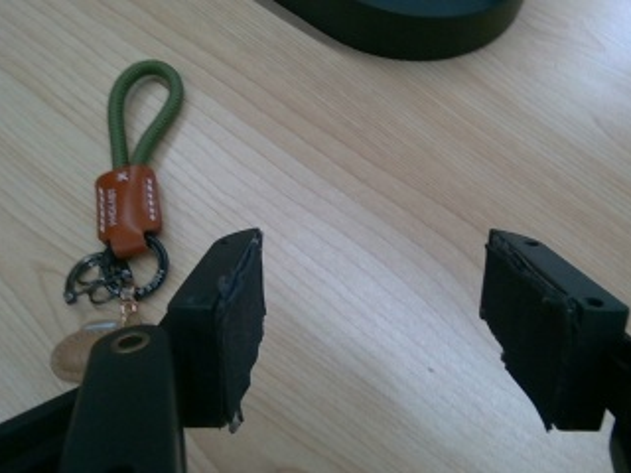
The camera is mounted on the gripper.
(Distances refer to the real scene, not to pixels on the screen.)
Query: How much distance lies between pixel 519,156 and pixel 592,36, point to point?
Result: 10.3cm
Query: How much distance lies between pixel 125,377 and pixel 204,131, point to point?
Result: 16.7cm
Query: How much distance lies between pixel 75,119 and pixel 336,341, point to point?
Result: 16.4cm
Query: Out of pixel 204,131 and pixel 125,377, which is closer in?
Result: pixel 125,377
Query: For this photo, is pixel 350,349 or pixel 75,119 closer to the camera?
Result: pixel 350,349
